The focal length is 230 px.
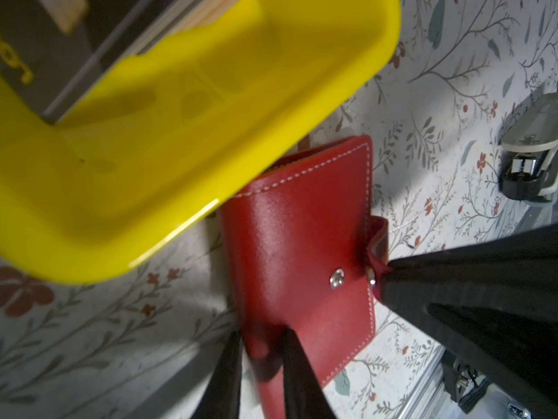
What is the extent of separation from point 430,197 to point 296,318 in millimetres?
144

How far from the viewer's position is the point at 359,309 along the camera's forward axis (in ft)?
0.400

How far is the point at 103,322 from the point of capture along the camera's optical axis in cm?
6.8

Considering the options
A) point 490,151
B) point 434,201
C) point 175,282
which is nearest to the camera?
point 175,282

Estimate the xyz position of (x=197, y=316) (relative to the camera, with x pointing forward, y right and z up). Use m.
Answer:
(0.085, -0.031, -0.037)

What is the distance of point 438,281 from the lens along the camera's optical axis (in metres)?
0.082

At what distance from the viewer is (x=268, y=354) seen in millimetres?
90

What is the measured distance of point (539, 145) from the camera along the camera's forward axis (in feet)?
0.737

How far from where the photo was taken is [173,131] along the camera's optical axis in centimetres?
7.1

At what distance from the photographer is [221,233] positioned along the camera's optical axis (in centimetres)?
7.8

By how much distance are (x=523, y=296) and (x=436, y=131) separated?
5.24 inches

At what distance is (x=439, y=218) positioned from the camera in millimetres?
197

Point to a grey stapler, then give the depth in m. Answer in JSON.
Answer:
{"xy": [539, 145], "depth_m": 0.225}

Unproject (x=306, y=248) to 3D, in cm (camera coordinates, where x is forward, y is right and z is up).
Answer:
(9.0, 1.0, -1.4)

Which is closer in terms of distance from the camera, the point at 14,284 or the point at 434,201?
the point at 14,284

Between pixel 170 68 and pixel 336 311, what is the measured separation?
11.0cm

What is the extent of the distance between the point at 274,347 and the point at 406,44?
6.40 inches

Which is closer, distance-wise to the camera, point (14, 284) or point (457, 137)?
point (14, 284)
